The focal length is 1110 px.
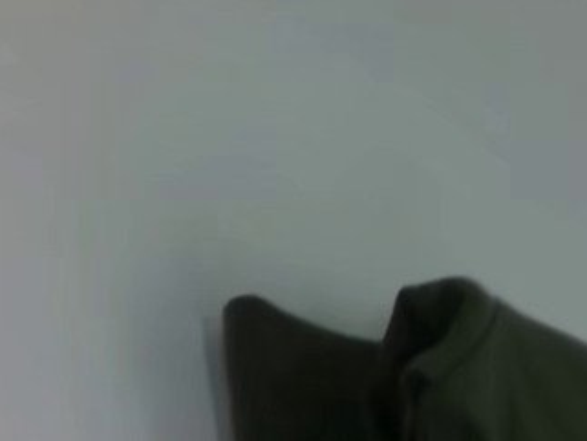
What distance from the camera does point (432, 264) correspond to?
0.34 metres

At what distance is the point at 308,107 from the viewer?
35.5 cm

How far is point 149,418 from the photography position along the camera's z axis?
25.2cm

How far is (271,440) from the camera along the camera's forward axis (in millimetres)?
263

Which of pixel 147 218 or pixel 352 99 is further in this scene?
pixel 352 99

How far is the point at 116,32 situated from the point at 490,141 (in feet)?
0.46

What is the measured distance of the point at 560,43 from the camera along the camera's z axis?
0.47m

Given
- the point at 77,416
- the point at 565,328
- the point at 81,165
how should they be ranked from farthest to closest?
the point at 565,328
the point at 81,165
the point at 77,416

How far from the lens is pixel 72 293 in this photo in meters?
0.26

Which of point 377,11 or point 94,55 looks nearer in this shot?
point 94,55

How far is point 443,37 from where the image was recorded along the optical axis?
0.42 meters

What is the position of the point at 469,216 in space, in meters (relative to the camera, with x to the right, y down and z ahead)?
(0.057, -0.001, 0.362)

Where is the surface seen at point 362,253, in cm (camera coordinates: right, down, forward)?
(2.0, 1.0, 32.4)

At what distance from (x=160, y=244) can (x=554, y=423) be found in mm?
118

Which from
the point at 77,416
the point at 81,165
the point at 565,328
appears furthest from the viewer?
the point at 565,328

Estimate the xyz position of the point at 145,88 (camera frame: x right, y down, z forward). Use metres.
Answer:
(-0.042, -0.038, 0.321)

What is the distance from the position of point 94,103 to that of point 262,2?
0.306 ft

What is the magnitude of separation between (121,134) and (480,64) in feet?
0.56

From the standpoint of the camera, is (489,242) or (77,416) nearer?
(77,416)

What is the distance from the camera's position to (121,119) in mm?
308

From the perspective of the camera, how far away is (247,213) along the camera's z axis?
31.1cm

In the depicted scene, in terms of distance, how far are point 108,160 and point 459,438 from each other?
116mm

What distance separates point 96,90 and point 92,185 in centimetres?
3.5
